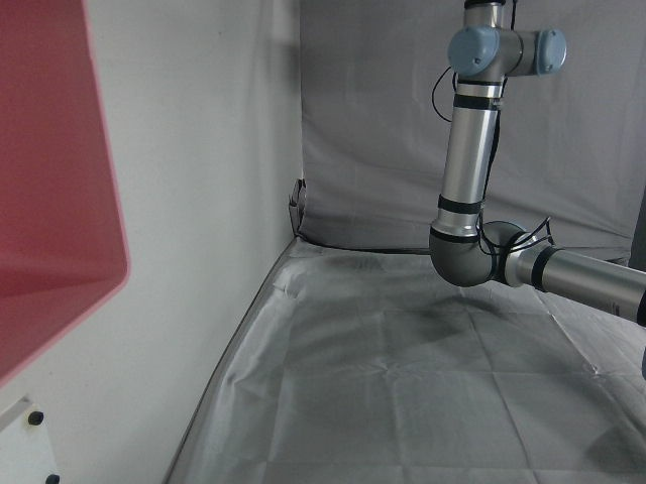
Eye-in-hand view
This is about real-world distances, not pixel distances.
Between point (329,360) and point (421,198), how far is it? roughly 67.3 cm
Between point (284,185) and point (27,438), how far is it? roughly 86.9 cm
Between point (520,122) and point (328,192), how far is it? roughly 55.3 cm
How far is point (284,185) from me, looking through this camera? roughly 115.2 cm
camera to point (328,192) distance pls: roughly 138.0 cm
